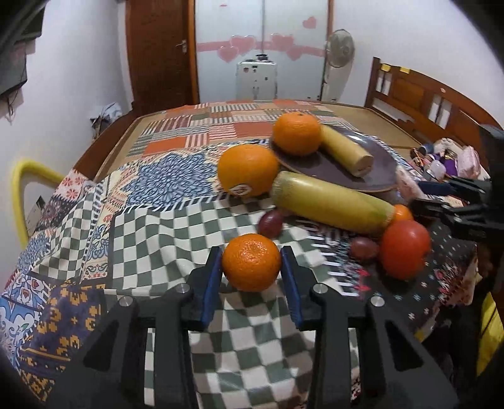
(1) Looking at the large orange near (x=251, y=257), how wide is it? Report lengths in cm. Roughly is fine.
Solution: Around 3 centimetres
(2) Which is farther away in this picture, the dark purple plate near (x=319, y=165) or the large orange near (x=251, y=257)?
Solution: The dark purple plate
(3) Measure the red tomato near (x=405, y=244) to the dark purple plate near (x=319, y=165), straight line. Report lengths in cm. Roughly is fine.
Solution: Around 16 centimetres
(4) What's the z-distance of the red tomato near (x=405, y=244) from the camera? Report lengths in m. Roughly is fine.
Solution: Around 0.11 metres
